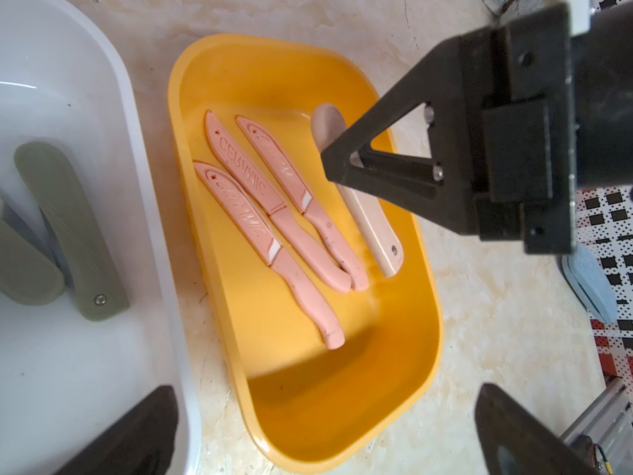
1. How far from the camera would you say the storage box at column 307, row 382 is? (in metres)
approx. 0.244 metres
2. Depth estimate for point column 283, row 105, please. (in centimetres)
approx. 26.5 centimetres
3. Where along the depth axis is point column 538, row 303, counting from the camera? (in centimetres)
approx. 45.7 centimetres
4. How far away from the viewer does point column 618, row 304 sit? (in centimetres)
approx. 57.0 centimetres
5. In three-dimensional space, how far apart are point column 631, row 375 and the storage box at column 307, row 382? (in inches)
approx. 26.7 inches
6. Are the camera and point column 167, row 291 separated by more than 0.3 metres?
no
